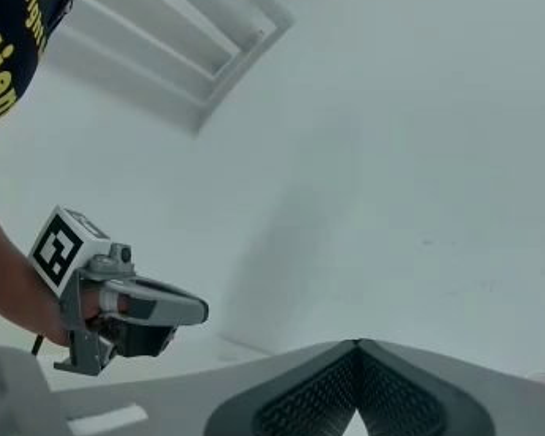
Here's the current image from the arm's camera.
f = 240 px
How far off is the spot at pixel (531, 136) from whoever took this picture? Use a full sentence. The image puts the spot at pixel (531, 136) at a depth of 11.1 inches.
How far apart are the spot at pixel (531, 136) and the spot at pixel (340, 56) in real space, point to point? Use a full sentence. A string stretched from the spot at pixel (531, 136) to the spot at pixel (340, 56) would measure 24.6 inches.
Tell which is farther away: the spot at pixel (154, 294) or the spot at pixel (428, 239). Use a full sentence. Comparing how far the spot at pixel (154, 294) and the spot at pixel (428, 239) are from the camera, the farther is the spot at pixel (428, 239).
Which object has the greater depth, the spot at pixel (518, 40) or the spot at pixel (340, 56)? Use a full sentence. Seen from the camera, of the spot at pixel (518, 40) and the spot at pixel (340, 56) the further one is the spot at pixel (340, 56).
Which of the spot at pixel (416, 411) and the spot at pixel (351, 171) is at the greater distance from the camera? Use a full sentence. Of the spot at pixel (416, 411) and the spot at pixel (351, 171), the one farther from the camera is the spot at pixel (351, 171).
